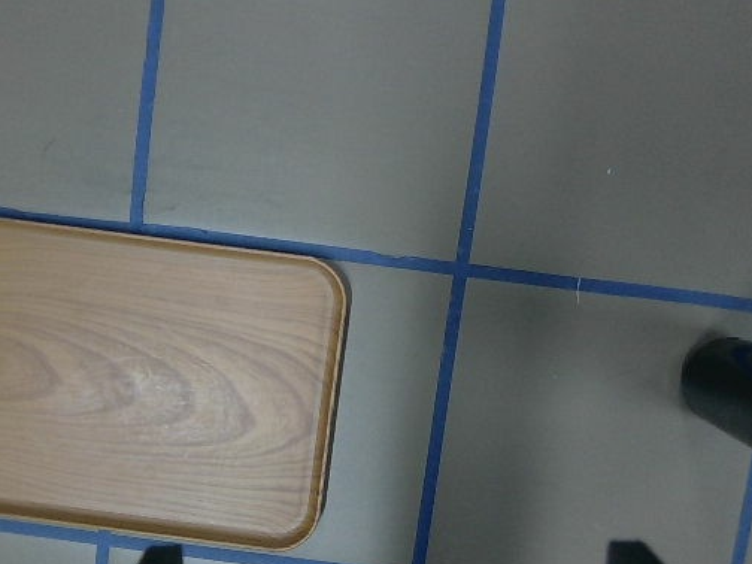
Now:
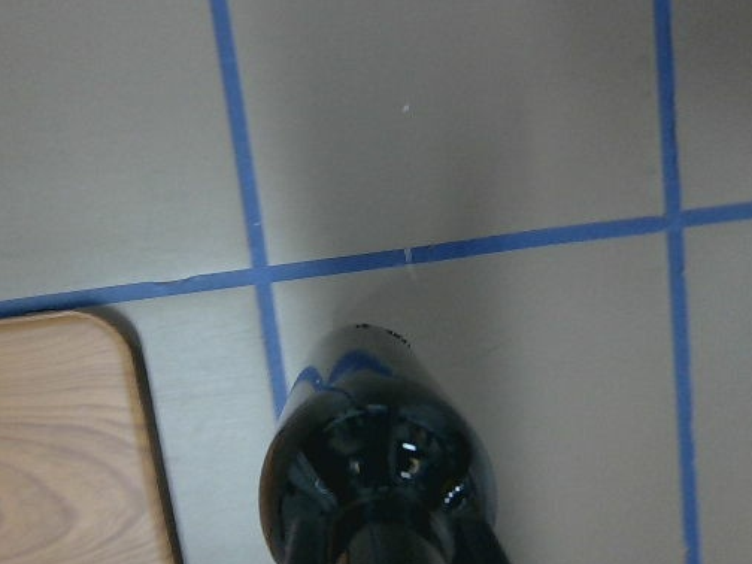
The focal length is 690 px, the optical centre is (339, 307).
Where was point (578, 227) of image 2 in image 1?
[713, 296]
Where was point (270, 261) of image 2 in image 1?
[471, 260]
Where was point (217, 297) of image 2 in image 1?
[421, 277]
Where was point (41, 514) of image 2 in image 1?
[226, 414]
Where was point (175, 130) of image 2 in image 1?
[428, 141]
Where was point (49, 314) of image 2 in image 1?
[290, 255]
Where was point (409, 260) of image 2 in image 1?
[578, 287]
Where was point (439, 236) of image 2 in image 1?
[606, 275]
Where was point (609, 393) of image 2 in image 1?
[705, 432]
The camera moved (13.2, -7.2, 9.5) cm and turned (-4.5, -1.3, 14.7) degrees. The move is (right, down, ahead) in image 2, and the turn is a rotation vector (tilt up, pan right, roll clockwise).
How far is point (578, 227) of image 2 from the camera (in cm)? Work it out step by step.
Match in image 1: (713, 296)
Lens distortion: small
Corrected for the turn = (713, 296) rotated by (4.5, 1.3, -14.7) degrees = (715, 143)
Disparity in x = 715 - 578 = 137 px
Pixels from centre = 715 - 339 = 376 px
Depth = (focal length * move right - pixels from centre * move ahead) / disparity = (690 * 13.2 - 376 * 9.5) / 137 = (9108 - 3572) / 137 = 5536 / 137 = 40.4 cm
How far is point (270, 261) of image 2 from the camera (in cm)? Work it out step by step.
Match in image 1: (471, 260)
Lens distortion: small
Corrected for the turn = (471, 260) rotated by (4.5, 1.3, -14.7) degrees = (465, 171)
Disparity in x = 465 - 270 = 195 px
Pixels from centre = 465 - 339 = 126 px
Depth = (focal length * move right - pixels from centre * move ahead) / disparity = (690 * 13.2 - 126 * 9.5) / 195 = (9108 - 1197) / 195 = 7911 / 195 = 40.6 cm
